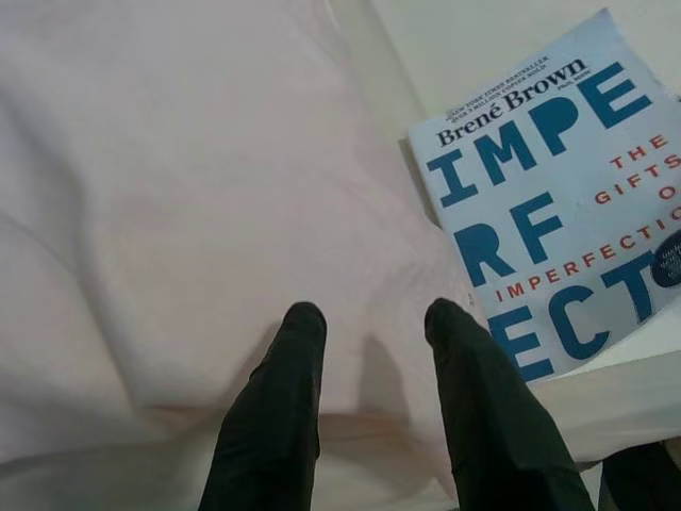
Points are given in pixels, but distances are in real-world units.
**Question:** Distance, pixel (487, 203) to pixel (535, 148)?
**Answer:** ~4.6 centimetres

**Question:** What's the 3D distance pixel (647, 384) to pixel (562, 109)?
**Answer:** ~16.3 centimetres

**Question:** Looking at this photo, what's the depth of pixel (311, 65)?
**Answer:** ~17.7 centimetres

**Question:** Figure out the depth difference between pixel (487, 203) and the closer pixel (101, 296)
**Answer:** ~14.8 centimetres

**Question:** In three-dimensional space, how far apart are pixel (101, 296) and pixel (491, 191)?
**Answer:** ~22.2 centimetres

